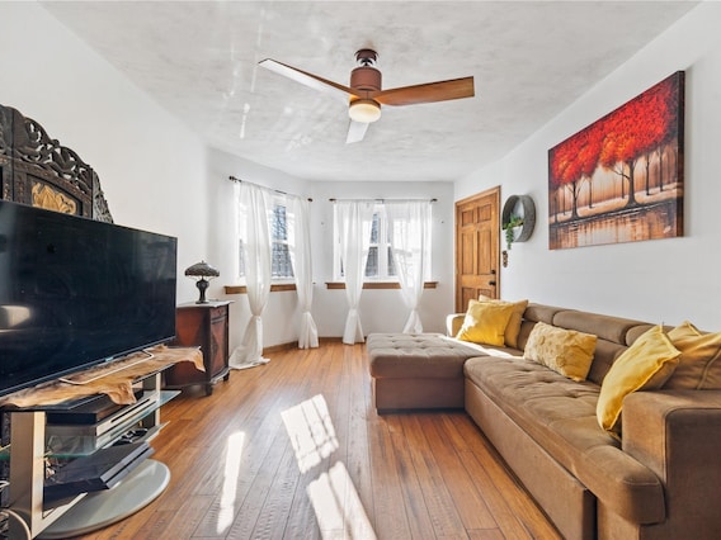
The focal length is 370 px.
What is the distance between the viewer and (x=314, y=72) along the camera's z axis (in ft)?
8.22

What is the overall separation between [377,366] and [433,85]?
1.93 meters

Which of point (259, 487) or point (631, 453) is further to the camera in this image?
point (259, 487)

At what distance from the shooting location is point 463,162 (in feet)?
15.2

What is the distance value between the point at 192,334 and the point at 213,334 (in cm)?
19

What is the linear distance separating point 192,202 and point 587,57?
3464 mm

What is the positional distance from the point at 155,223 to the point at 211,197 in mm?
1096

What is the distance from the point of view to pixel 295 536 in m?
1.55

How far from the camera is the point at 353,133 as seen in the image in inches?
108

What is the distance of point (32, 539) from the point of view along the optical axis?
1416 millimetres

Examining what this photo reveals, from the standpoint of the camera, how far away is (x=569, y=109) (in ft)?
9.88

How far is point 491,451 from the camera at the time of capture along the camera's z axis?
2222 millimetres

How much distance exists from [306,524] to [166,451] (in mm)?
1148

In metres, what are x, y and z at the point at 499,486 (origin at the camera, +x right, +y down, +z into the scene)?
(0.71, 1.10, 1.87)

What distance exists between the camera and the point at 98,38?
2.23 m

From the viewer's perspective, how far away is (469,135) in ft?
12.0

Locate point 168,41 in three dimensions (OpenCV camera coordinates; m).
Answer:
(-1.13, -1.35, 2.23)

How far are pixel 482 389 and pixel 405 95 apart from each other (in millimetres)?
1911

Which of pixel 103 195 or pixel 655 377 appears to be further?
pixel 103 195

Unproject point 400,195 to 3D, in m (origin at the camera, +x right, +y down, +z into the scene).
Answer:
(0.62, -1.14, 5.66)

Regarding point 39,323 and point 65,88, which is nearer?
point 39,323

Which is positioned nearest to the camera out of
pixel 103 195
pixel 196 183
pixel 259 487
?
pixel 259 487

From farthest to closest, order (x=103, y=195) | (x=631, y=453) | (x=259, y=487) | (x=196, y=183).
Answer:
(x=196, y=183) → (x=103, y=195) → (x=259, y=487) → (x=631, y=453)
